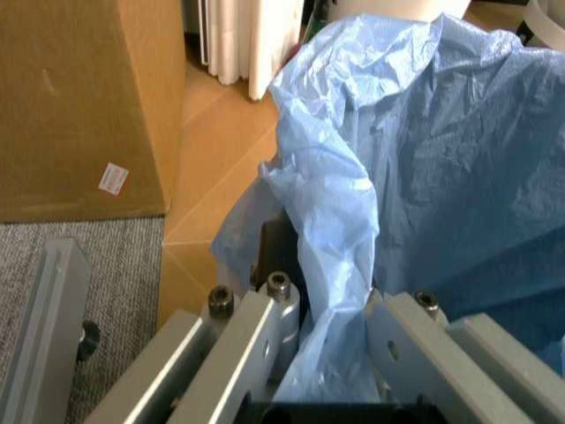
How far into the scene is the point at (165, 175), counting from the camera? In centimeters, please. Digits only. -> 45.2
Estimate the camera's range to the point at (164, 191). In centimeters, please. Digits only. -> 45.0
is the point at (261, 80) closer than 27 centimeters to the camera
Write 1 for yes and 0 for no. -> 0
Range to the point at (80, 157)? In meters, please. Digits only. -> 0.375
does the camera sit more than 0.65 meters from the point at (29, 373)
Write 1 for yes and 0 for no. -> 0
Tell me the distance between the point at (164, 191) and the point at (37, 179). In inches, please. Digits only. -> 6.4
